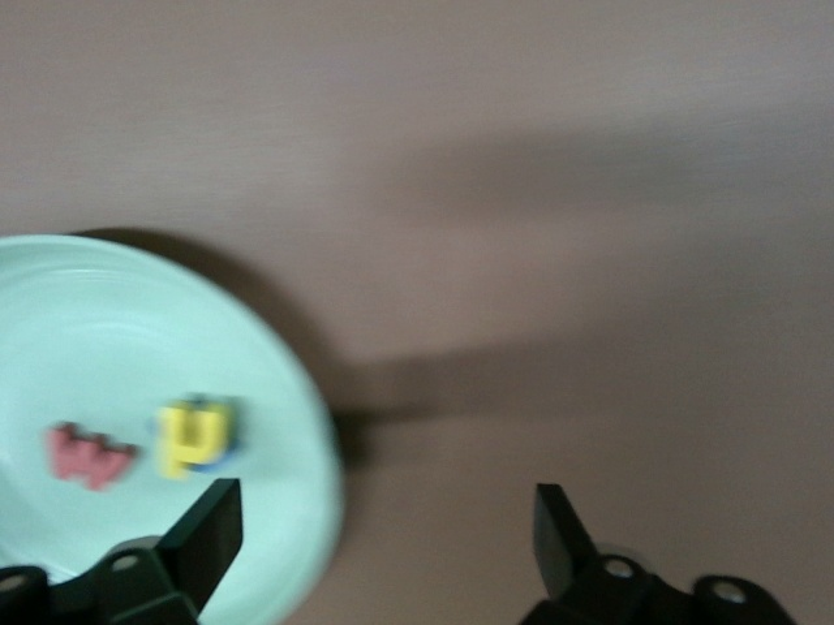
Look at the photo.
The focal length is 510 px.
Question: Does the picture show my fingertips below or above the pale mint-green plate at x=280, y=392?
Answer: below

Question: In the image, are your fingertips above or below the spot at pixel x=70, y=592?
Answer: above

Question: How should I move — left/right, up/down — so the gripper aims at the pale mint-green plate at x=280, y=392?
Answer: left 4.8 centimeters / up 2.8 centimeters

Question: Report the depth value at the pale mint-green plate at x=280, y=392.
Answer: approximately 20.8 centimeters

